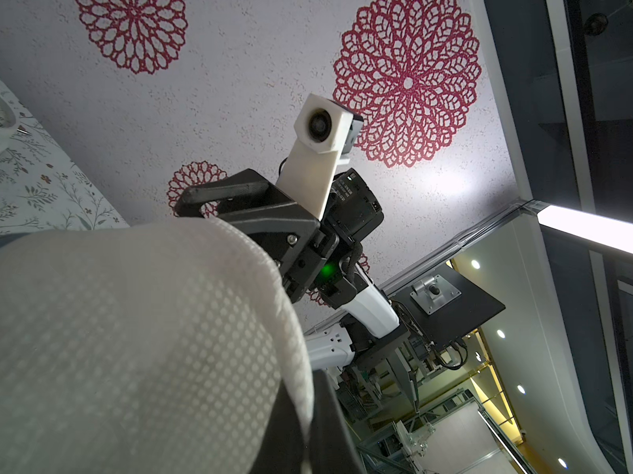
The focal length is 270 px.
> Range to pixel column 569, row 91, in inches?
72.7 in.
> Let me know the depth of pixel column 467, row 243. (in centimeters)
83.4 cm.
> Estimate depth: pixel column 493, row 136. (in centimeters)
75.1 cm.
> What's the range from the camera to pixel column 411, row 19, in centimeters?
60.9 cm.
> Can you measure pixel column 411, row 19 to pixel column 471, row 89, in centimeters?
22.8 cm.
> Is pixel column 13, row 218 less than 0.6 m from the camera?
Yes.
